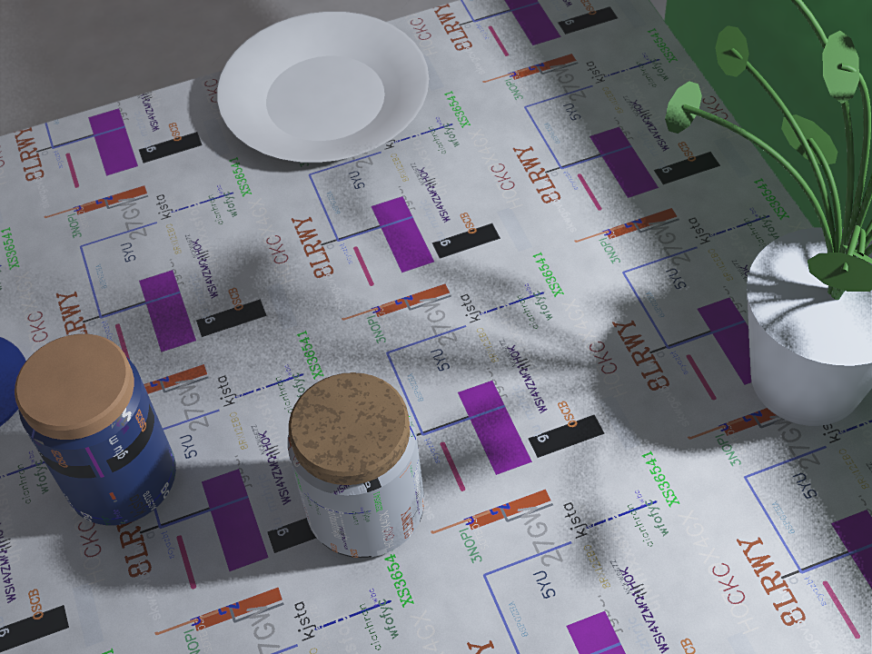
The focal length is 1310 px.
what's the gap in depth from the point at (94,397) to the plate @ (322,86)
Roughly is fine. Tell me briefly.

32 cm farther.

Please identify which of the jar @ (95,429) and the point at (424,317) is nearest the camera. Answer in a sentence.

That's the jar @ (95,429).

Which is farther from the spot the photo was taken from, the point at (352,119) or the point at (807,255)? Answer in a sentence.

The farther one is the point at (352,119).

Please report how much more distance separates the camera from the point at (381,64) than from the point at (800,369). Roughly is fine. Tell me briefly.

Roughly 29 cm.

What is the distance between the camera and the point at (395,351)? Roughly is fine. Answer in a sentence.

Its depth is about 97 cm.

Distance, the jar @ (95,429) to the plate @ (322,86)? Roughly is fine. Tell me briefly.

Looks like 44 cm.

